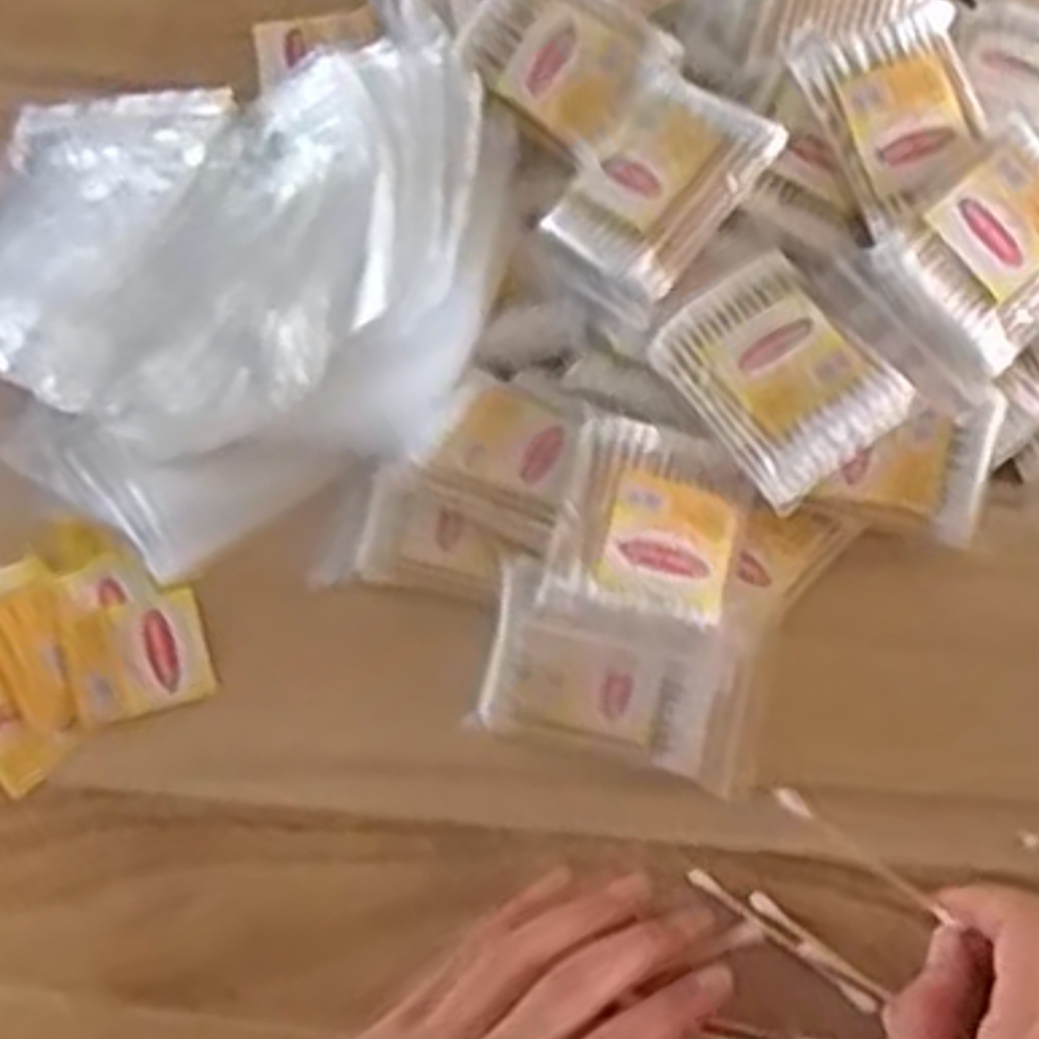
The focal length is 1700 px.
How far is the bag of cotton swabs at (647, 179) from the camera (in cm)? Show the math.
Endpoints: (729, 99), (580, 282)
Physical size ≈ 8.2 cm
Apparent size = √((729 - 580)² + (282 - 99)²) = 236 px
Distance from the camera = focal length · physical size / apparent size = 1700 · 8.2 / 236 = 59.1 cm
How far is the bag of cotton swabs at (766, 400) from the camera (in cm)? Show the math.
Endpoints: (702, 284), (854, 462)
Physical size ≈ 7.7 cm
Apparent size = √((854 - 702)² + (462 - 284)²) = 234 px
Distance from the camera = focal length · physical size / apparent size = 1700 · 7.7 / 234 = 55.9 cm
